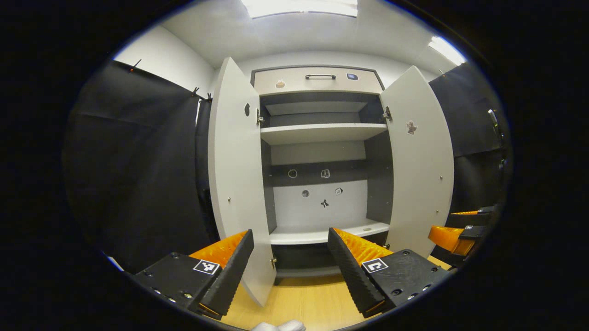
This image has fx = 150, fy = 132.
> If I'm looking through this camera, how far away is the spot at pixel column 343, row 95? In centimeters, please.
47.2 cm
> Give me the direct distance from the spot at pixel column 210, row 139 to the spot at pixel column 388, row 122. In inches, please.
20.7 in
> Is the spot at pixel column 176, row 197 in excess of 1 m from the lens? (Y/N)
N
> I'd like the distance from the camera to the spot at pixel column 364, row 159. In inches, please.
27.1 in
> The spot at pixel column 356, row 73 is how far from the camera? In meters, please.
0.440 m
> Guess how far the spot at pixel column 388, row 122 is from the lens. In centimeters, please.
41.4 cm
